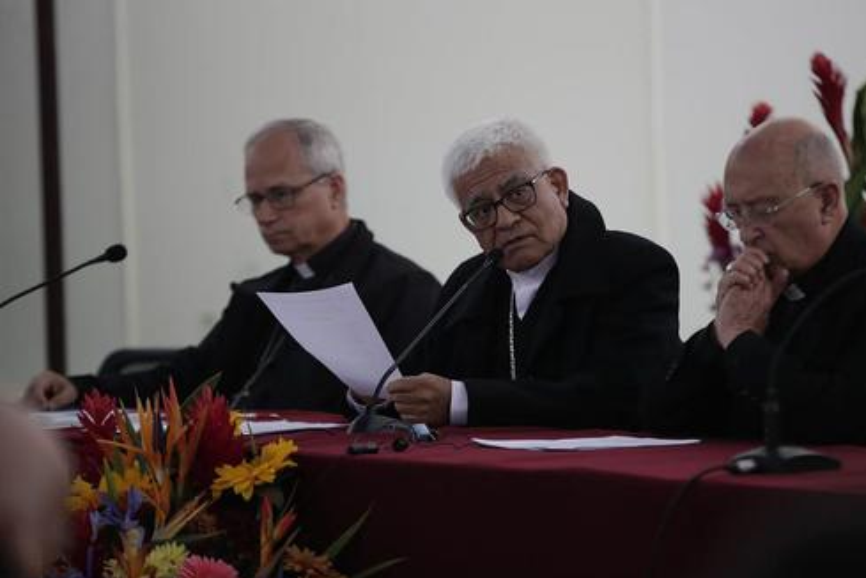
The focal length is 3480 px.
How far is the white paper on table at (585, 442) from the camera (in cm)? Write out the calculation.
Opposite edges: (476, 444), (700, 442)
Actual span ≈ 39.2 cm
Span in the image = √((700 − 476)² + (444 − 442)²) = 224 px
Distance = focal length × actual span ÷ span in the image = 3480 × 39.2 ÷ 224 = 609.0 cm
